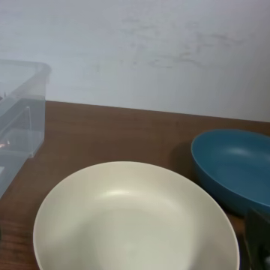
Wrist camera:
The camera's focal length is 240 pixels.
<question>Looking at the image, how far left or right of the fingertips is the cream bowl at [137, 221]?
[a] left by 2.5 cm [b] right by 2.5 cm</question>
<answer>b</answer>
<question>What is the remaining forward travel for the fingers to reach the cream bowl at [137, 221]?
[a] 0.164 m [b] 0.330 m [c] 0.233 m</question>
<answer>a</answer>
